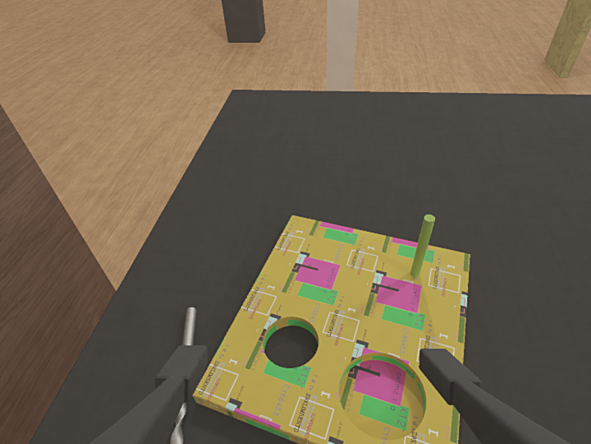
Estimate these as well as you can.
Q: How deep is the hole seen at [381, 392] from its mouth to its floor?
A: 0.008 m
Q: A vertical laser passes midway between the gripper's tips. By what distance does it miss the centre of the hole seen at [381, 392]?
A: 0.039 m
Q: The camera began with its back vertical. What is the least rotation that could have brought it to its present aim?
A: 43 deg
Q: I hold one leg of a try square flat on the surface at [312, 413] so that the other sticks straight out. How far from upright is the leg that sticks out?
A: 0 deg
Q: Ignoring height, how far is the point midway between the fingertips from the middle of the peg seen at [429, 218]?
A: 0.116 m
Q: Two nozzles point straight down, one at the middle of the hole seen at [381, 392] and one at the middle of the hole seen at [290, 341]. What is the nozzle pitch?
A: 0.054 m
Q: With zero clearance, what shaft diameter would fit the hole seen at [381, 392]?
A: 0.043 m
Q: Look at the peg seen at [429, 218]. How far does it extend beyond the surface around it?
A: 0.048 m
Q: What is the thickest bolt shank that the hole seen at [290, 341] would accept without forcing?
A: 0.031 m
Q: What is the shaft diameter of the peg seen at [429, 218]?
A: 0.006 m
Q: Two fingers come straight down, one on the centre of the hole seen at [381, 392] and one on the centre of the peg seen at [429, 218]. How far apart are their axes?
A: 0.081 m
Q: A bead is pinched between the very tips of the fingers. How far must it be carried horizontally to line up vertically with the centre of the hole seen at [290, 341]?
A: 0.052 m
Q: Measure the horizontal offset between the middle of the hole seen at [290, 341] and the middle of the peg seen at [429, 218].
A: 0.090 m
